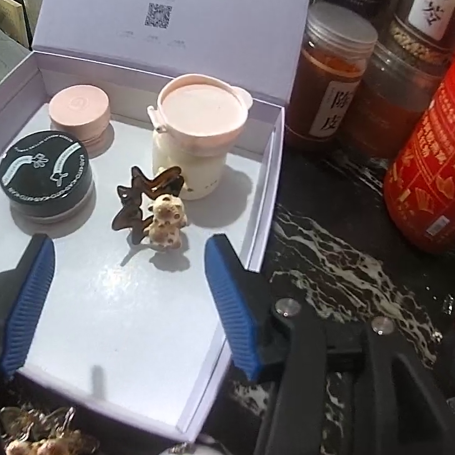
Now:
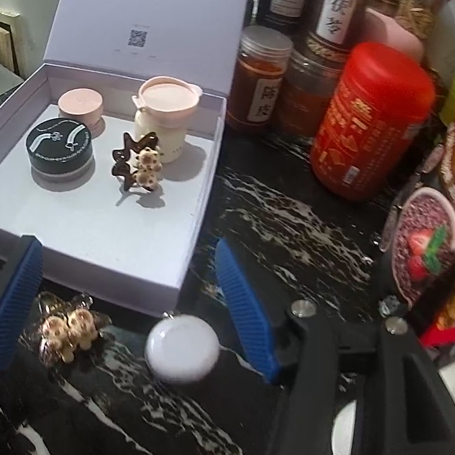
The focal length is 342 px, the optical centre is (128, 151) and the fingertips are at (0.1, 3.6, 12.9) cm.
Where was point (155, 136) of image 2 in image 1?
[179, 171]
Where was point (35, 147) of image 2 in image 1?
[10, 177]
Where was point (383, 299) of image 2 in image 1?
[448, 397]
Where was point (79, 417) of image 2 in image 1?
out of view
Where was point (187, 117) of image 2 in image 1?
[226, 144]
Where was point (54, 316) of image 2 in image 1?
[20, 440]
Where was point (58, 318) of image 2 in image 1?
[24, 446]
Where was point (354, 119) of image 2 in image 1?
out of view
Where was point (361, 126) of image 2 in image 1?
out of view
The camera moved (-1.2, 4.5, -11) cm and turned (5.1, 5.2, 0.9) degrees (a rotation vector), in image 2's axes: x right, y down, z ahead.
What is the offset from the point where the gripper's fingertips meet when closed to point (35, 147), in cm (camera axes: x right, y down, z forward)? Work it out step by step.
In image 1: (10, 177)
Lens distortion: small
Corrected for the turn = (10, 177) rotated by (-5.1, -5.2, -0.9) degrees = (-27, 212)
Shift in y = 212 - 147 = 65 px
Pixels from centre = 212 - 151 = 61 px
Depth = (focal length × move down - pixels from centre × move ahead) / shift = (342 × 4.5 - 61 × (-11)) / 65 = (1539 - (-671)) / 65 = 2210 / 65 = 34.0 cm
Right of the camera ≈ -9.5 cm
Down from the camera ≈ -0.5 cm
From the fingertips = (right, down, depth) - fingertips = (-9.5, -0.5, 34.0) - (0.1, 3.6, 12.9) = (-9.6, -4.1, 21.1) cm
Between the fingers? no
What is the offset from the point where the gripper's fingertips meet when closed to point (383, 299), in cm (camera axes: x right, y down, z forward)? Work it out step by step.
In image 1: (448, 397)
Lens distortion: too large to triangulate
Depth ≈ 21.8 cm
Right of the camera ≈ 22.5 cm
Down from the camera ≈ 13.1 cm
From the fingertips = (right, down, depth) - fingertips = (22.5, 13.1, 21.8) - (0.1, 3.6, 12.9) = (22.4, 9.5, 8.9) cm
Between the fingers? no
